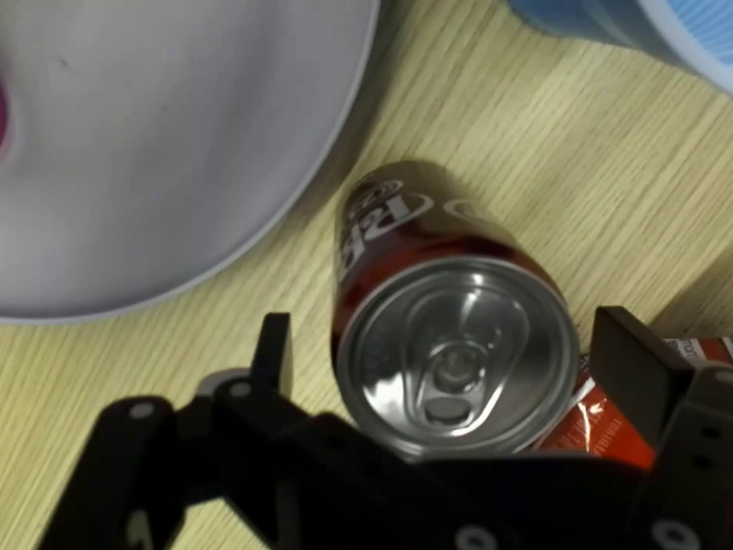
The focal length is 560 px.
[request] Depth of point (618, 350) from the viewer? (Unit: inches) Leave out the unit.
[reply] 5.9
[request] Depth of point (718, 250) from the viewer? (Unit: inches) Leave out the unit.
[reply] 9.2
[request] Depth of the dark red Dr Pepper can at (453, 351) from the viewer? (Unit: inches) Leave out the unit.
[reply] 5.1
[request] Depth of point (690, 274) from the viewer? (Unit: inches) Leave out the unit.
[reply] 9.4
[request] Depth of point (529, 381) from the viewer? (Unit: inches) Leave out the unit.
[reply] 5.3
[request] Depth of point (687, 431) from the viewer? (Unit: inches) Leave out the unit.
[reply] 3.8
